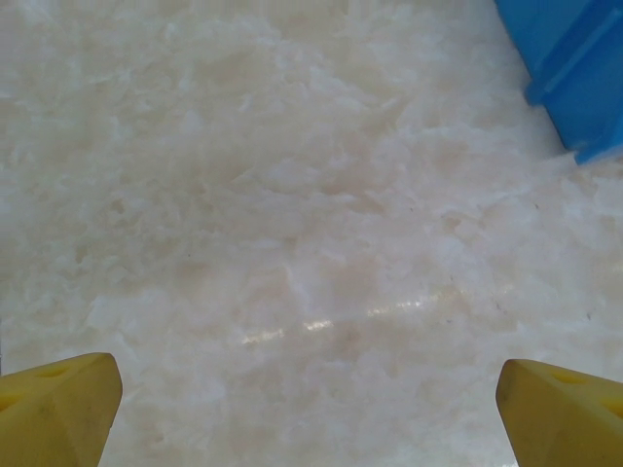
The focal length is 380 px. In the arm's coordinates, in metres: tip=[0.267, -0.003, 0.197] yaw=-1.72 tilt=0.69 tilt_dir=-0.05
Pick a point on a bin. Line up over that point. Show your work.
Bin: at (574, 68)
Going straight down, the gripper lands at: (328, 343)
Gap right in the image ~ 0.158 m
Gap up in the image ~ 0.172 m
Image right, in the arm's axes = (cos(yaw), sin(yaw)) = (cos(-1.72), sin(-1.72)) = (-0.149, -0.989)
Image up, in the arm's axes = (-sin(yaw), cos(yaw)) = (0.989, -0.149)
Move = gap right * image right + gap up * image up = 0.158 * (-0.149, -0.989) + 0.172 * (0.989, -0.149) = (0.147, -0.182) m
Goal = tip + move = (0.267, -0.003) + (0.147, -0.182) = (0.414, -0.185) m
Distance to move = sqrt(0.147**2 + (-0.182)**2) = 0.234 m
Lined up before the move (within 0.02 m)? 0.234 >= 0.02, so no
